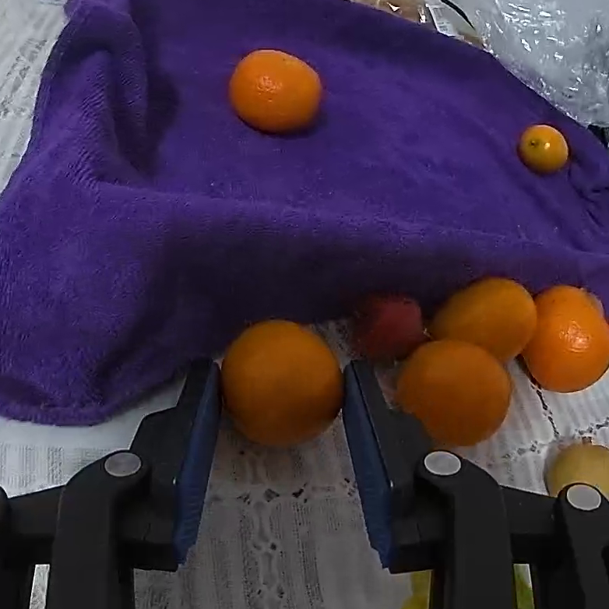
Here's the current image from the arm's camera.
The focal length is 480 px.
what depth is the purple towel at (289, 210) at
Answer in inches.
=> 5.1 inches
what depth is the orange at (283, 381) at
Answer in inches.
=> 4.3 inches
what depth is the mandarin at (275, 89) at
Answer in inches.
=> 7.5 inches
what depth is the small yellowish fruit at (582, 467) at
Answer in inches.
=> 5.1 inches
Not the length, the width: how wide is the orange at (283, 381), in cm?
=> 2.9 centimetres
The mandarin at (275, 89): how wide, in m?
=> 0.040 metres
